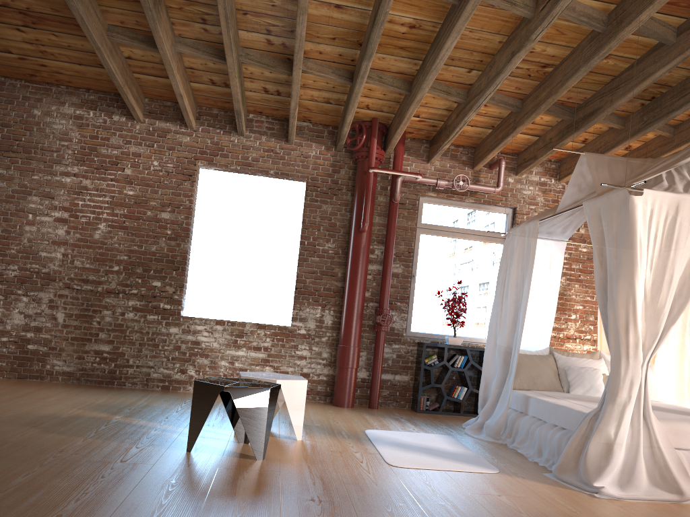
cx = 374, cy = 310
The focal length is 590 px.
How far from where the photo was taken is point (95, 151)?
6.84 metres

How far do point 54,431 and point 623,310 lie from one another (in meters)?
4.10

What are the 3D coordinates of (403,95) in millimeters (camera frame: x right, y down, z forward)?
(299, -2262, 6257)

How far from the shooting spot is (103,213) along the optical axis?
22.4ft

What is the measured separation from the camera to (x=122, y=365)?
6851 mm

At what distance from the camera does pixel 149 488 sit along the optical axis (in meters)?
3.14

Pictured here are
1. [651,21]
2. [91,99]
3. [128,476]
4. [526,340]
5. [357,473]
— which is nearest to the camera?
[128,476]

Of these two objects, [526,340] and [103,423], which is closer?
[103,423]

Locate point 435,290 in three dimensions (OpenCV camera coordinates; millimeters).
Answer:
(776, -247, 7565)

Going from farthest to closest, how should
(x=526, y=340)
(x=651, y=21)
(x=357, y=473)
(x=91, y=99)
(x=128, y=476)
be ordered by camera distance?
1. (x=91, y=99)
2. (x=526, y=340)
3. (x=651, y=21)
4. (x=357, y=473)
5. (x=128, y=476)

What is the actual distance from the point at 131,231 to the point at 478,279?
4.27 metres

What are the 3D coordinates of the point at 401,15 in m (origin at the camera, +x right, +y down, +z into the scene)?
(0.21, -2.39, 4.82)

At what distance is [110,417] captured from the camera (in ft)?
16.4

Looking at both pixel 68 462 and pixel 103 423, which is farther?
pixel 103 423

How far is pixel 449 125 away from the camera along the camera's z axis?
6.63m

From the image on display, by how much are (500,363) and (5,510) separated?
4.40 meters

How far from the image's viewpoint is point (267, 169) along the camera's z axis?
282 inches

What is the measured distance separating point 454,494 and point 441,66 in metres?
3.50

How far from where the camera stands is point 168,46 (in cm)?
521

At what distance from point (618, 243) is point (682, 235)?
418 millimetres

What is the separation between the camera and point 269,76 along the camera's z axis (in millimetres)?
6097

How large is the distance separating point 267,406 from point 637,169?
3492 mm
